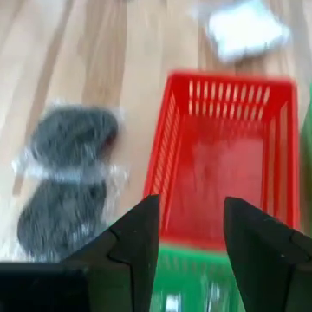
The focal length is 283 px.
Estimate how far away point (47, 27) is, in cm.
38.1
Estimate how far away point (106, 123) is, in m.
0.297
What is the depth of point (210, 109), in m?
0.288
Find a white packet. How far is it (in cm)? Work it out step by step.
Pixel: (243, 28)
Endpoints: (213, 42), (277, 17)
Size in pixels = √((277 - 213)² + (42 - 17)²) = 69 px
Actual size ≈ 8.2 cm
Depth = focal length × actual size / size in pixels = 283 × 8.2 / 69 = 33.6 cm
